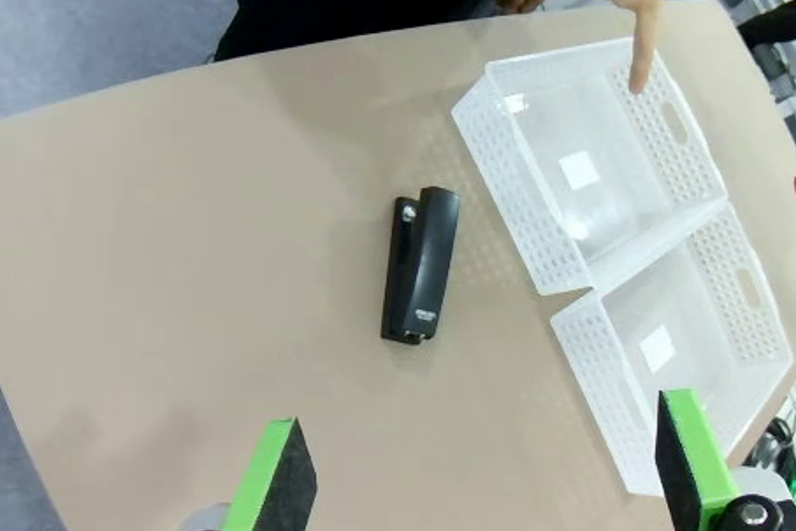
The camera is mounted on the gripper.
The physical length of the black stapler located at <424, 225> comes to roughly 118 millimeters.
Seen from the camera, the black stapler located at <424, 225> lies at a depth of 471 millimeters.
